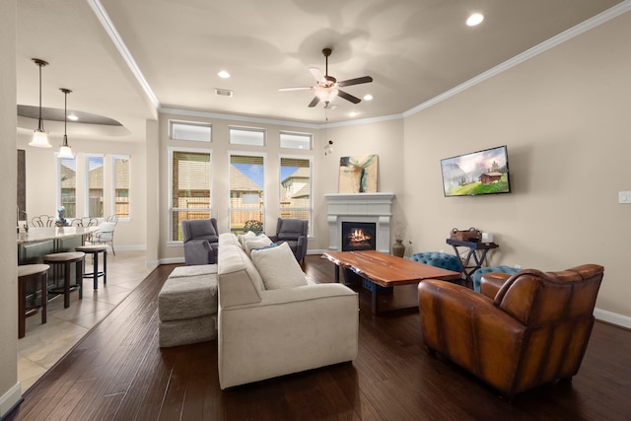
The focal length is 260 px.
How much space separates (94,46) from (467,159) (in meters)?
5.20

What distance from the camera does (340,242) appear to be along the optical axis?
256 inches

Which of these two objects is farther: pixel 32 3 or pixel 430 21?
pixel 430 21

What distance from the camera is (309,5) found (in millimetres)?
2768

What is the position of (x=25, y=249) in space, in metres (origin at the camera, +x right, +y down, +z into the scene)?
(-3.31, 0.45, 2.99)

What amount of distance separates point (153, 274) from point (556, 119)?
660 cm

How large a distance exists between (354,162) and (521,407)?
5335mm

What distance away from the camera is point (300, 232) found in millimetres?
5980

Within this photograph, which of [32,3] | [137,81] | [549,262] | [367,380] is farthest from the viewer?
[137,81]

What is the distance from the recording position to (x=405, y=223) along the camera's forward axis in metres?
5.96

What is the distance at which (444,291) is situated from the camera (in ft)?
6.44

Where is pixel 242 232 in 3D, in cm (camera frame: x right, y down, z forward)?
(-174, 52, 623)

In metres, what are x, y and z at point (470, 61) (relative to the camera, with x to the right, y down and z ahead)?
(2.29, -2.20, 3.87)

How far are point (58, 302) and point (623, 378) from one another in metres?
5.75

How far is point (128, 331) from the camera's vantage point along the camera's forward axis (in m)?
2.60

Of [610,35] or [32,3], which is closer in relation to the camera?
[32,3]

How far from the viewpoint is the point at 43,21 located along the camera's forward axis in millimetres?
2561

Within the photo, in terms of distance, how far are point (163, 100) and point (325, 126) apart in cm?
361

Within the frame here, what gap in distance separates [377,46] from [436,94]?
2.15 meters

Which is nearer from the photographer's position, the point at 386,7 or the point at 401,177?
the point at 386,7

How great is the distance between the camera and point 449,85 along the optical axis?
462 cm

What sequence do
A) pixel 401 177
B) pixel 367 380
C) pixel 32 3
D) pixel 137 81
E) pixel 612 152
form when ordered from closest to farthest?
pixel 367 380
pixel 32 3
pixel 612 152
pixel 137 81
pixel 401 177

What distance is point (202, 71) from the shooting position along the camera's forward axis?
411cm
